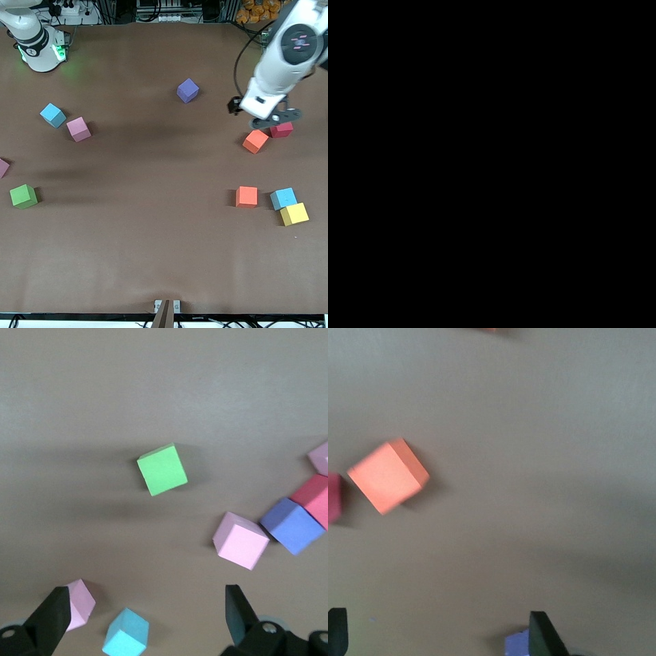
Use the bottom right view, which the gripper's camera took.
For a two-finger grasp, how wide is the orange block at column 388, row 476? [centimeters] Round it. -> 8
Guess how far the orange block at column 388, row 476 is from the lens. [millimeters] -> 346
